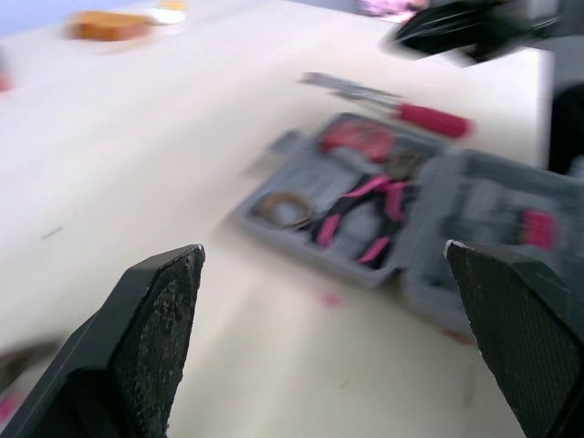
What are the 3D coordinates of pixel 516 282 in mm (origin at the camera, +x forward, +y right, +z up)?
(71, 44, -13)

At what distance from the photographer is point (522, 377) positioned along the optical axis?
70 millimetres

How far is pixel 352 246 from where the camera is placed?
24.7 centimetres

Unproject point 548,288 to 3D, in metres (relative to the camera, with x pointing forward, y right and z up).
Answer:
(0.066, 0.047, -0.013)

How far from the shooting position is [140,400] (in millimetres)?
62

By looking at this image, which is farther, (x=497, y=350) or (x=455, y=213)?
(x=455, y=213)

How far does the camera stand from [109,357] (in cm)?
5.5

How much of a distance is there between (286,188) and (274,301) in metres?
0.095

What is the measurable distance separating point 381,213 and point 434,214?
0.126 feet

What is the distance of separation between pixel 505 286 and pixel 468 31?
0.261 metres

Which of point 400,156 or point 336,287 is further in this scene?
point 400,156

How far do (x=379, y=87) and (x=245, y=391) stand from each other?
41.2 centimetres

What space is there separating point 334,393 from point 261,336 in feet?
0.171

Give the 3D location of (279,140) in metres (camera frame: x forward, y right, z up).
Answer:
(0.323, -0.014, 0.071)

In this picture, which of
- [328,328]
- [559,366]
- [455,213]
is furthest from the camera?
[455,213]

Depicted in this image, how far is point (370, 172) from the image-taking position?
29.8 centimetres

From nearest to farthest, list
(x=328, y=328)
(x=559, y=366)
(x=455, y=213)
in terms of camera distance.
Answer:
(x=559, y=366), (x=328, y=328), (x=455, y=213)

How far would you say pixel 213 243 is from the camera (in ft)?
0.857

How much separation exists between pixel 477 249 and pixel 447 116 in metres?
0.346

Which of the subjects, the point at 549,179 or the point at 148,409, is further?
the point at 549,179

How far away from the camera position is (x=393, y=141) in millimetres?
338

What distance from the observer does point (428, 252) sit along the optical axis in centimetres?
23.7

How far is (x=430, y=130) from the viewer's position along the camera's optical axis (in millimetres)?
398
